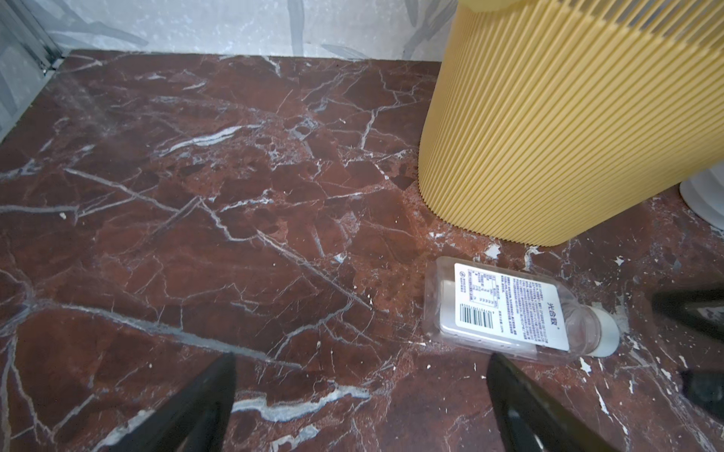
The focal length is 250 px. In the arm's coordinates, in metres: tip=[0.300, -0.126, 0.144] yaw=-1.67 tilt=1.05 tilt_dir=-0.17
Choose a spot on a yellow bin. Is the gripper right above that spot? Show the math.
Yellow bin: at (577, 113)
Where the gripper would land: (339, 389)
Offset right in the picture ≈ 0.126 m
Offset up in the picture ≈ 0.122 m
Picture right, in the arm's axes = (cos(yaw), sin(yaw)) = (cos(-1.67), sin(-1.67)) = (-0.099, -0.995)
Picture up, in the arm's axes = (-sin(yaw), cos(yaw)) = (0.995, -0.099)
Move = offset right · picture right + offset up · picture up = 0.126 · (-0.099, -0.995) + 0.122 · (0.995, -0.099) = (0.109, -0.137) m
Target = tip + move = (0.300, -0.126) + (0.109, -0.137) = (0.409, -0.263) m
Length of the move = √(0.109² + (-0.137)²) = 0.175 m
Lined up (within 0.02 m)? 0.175 ≥ 0.02, so no
